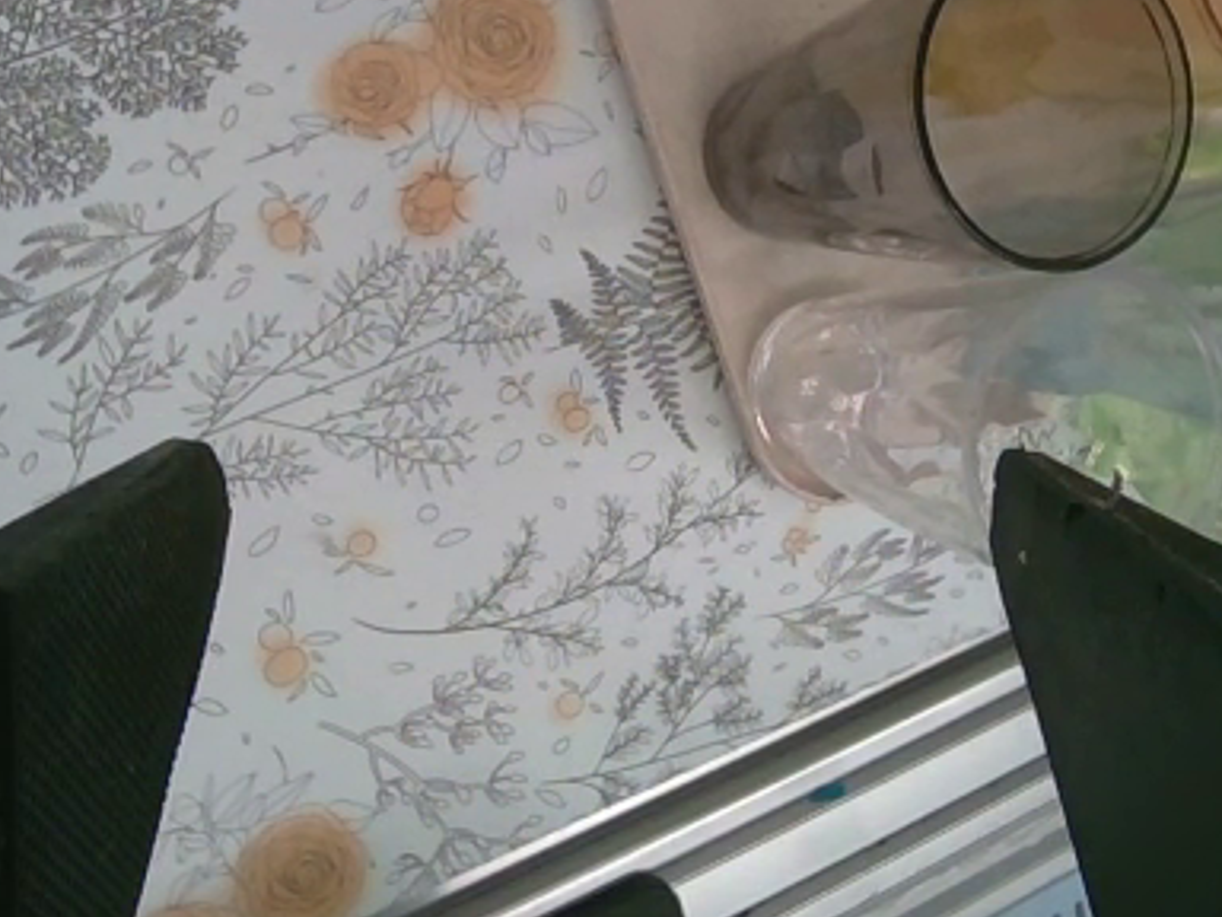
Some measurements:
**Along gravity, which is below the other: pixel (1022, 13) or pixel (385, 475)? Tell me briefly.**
It's pixel (385, 475).

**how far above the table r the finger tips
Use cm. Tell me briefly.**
The tips are 24.5 cm up.

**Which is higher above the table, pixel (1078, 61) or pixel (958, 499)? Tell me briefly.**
Pixel (958, 499) is higher.

